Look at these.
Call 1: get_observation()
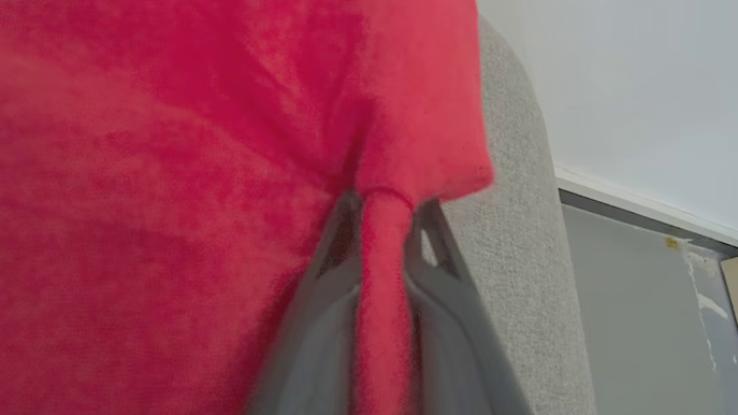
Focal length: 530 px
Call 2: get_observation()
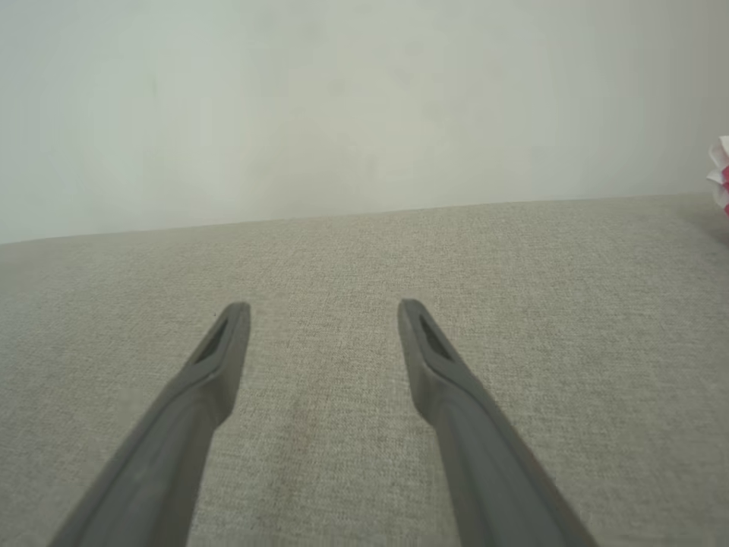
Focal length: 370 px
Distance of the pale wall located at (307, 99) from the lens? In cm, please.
44.0 cm.

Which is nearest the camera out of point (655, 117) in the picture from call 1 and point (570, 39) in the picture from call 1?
Point (570, 39) in the picture from call 1.

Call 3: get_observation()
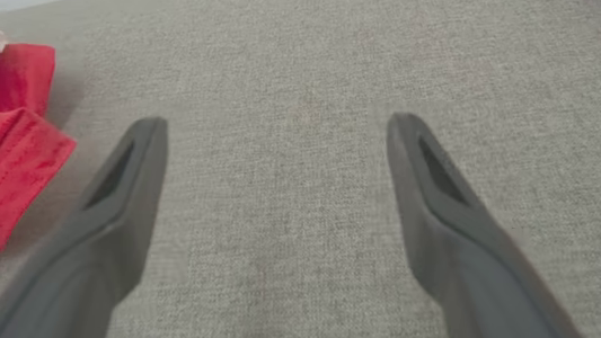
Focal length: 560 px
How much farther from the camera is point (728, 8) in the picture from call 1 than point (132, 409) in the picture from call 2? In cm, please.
21.7 cm.

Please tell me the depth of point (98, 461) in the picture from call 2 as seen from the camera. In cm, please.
13.0 cm.

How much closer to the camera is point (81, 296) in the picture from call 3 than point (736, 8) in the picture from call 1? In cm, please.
29.1 cm.

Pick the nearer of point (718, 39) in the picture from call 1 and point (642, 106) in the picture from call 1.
Point (718, 39) in the picture from call 1.

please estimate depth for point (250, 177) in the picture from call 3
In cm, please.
20.2 cm.

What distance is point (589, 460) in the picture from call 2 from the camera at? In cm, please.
11.6 cm.

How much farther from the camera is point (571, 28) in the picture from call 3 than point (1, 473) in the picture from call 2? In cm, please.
10.0 cm.

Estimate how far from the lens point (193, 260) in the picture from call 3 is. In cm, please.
18.2 cm.

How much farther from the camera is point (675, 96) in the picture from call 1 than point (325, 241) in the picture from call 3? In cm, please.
27.9 cm.

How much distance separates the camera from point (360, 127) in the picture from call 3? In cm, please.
21.1 cm.

